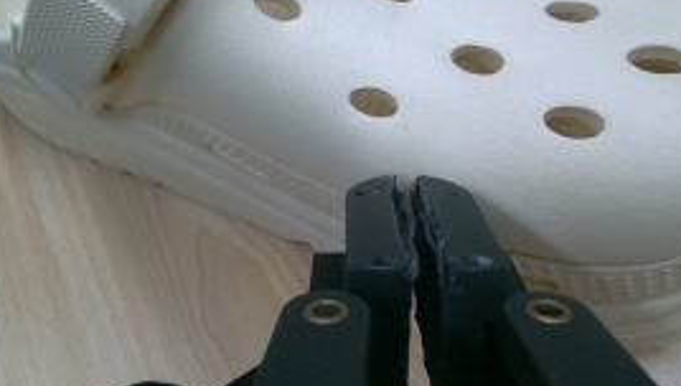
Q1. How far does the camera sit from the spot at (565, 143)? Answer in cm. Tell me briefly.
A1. The estimated depth of the spot at (565, 143) from the camera is 9.9 centimeters.

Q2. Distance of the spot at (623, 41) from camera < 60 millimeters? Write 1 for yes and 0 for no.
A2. 0

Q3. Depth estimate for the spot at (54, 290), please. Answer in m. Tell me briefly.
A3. The depth of the spot at (54, 290) is 0.182 meters.

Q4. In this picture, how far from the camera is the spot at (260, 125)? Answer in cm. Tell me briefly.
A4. In camera coordinates, the spot at (260, 125) has a depth of 13.2 centimeters.

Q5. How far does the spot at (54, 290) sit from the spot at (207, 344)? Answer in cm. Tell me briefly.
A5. The estimated distance from the spot at (54, 290) to the spot at (207, 344) is 6.0 centimeters.

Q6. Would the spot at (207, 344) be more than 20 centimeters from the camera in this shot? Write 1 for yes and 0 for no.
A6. 0

